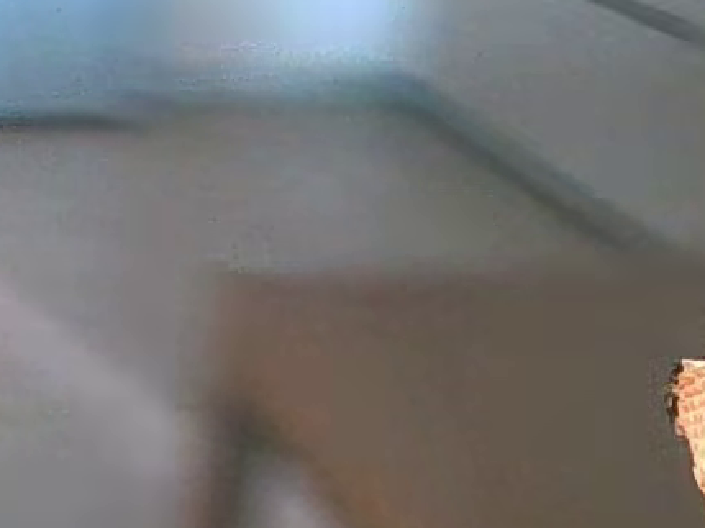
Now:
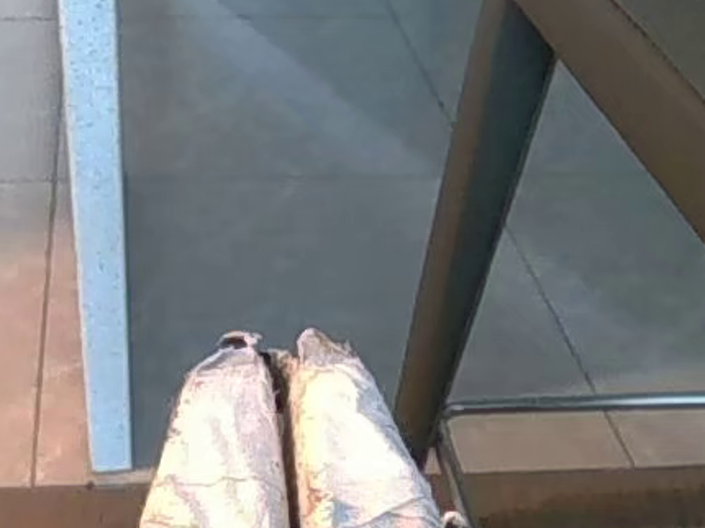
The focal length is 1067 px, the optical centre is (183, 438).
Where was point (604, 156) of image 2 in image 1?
hidden
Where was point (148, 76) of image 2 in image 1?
out of view
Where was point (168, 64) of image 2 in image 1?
out of view
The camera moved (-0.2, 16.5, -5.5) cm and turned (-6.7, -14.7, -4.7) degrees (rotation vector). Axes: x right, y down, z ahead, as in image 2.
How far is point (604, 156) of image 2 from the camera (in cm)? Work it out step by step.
In image 1: hidden, so can't triangulate
Depth ≈ 153.3 cm
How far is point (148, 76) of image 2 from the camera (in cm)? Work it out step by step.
In image 1: out of view, so can't triangulate
Depth ≈ 170.4 cm
